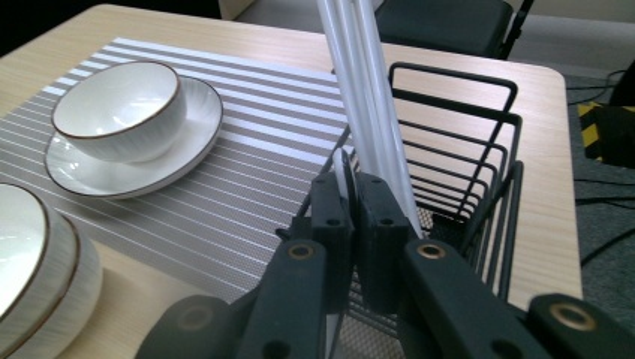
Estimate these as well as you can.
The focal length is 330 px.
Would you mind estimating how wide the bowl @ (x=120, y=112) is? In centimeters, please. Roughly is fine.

12

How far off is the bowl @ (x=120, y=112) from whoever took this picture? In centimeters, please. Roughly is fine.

33

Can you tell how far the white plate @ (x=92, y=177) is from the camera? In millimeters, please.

329

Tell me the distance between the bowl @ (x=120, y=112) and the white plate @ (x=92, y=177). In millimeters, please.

72

